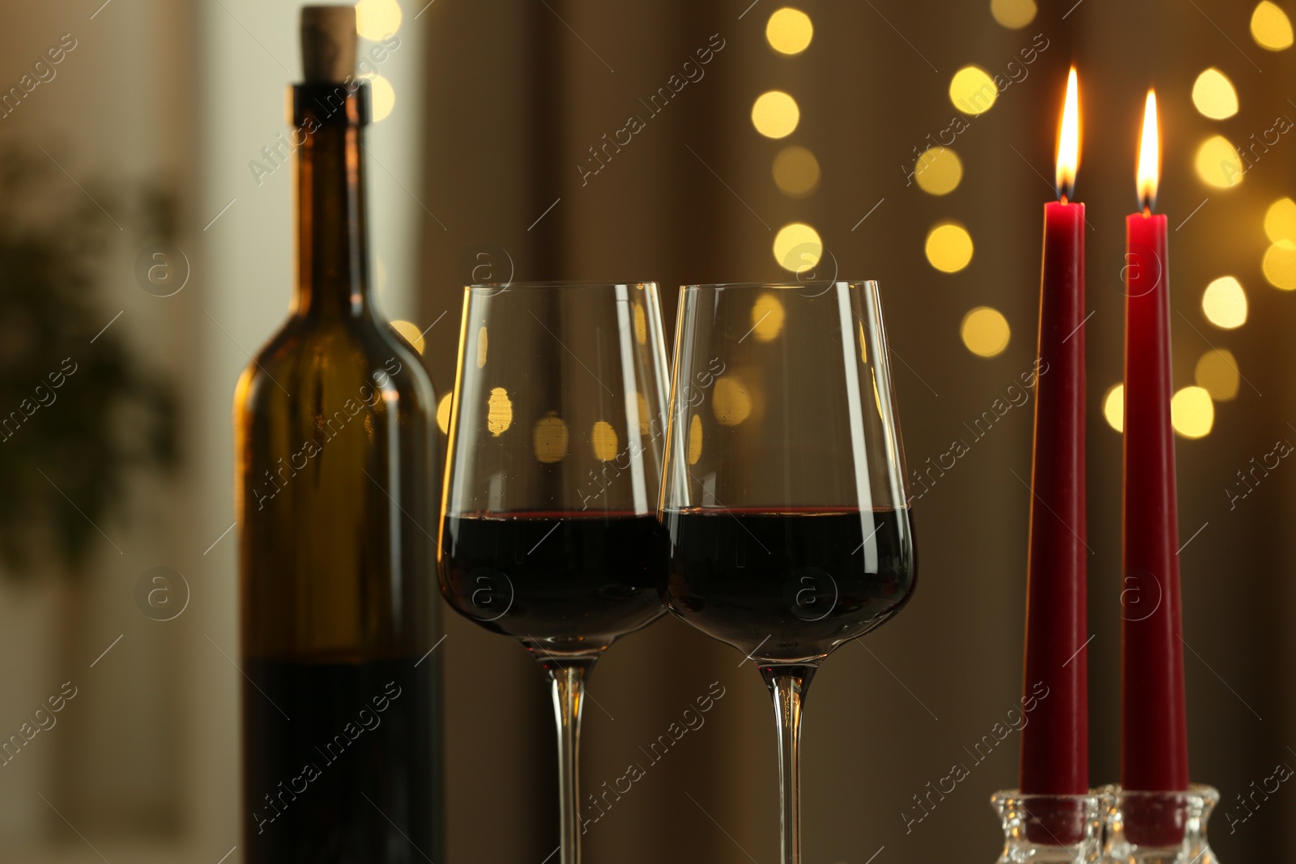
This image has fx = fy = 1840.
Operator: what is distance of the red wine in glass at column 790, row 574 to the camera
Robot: Around 24.8 inches.
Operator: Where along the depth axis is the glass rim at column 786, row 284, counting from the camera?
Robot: About 25.4 inches.
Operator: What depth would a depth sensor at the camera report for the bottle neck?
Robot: I'd say 32.3 inches.
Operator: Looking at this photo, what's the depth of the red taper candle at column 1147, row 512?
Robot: 24.6 inches, roughly.
